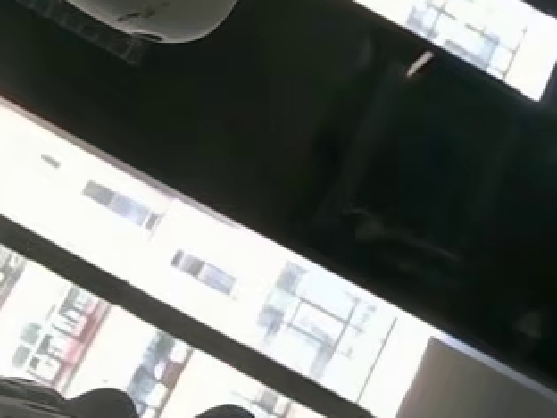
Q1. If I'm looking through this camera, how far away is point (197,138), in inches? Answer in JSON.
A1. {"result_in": 15.8}

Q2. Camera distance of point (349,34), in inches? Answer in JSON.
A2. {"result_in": 16.6}

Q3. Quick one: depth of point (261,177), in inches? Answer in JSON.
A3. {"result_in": 16.0}

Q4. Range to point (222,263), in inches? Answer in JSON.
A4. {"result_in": 106.4}

